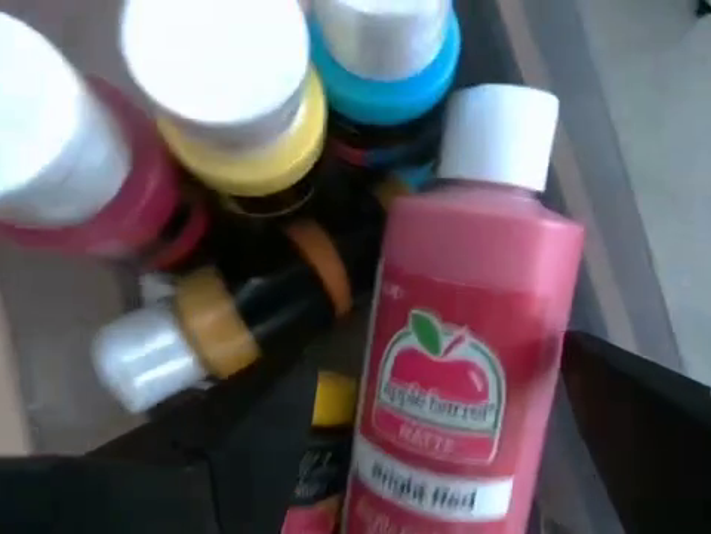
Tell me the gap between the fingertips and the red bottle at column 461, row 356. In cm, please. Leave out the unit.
0.9

